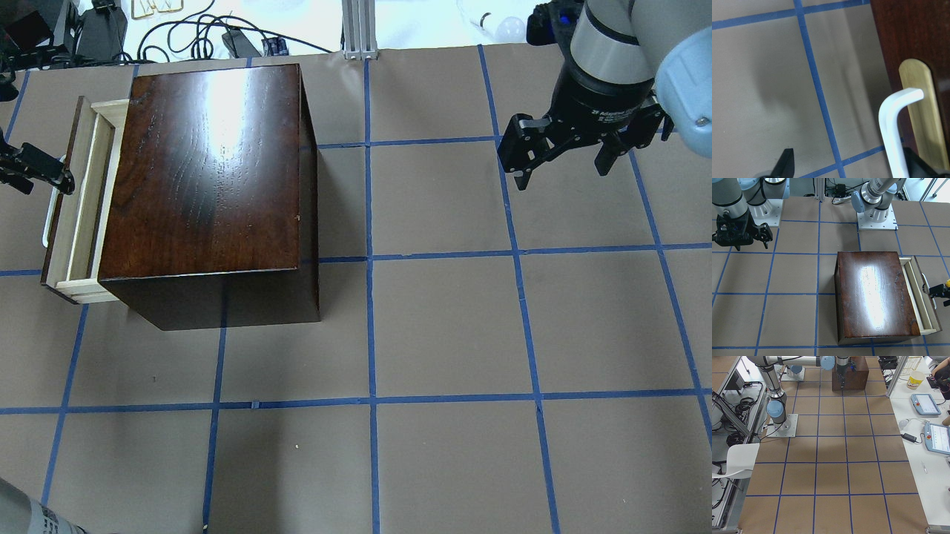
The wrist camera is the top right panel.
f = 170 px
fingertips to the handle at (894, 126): 5 cm
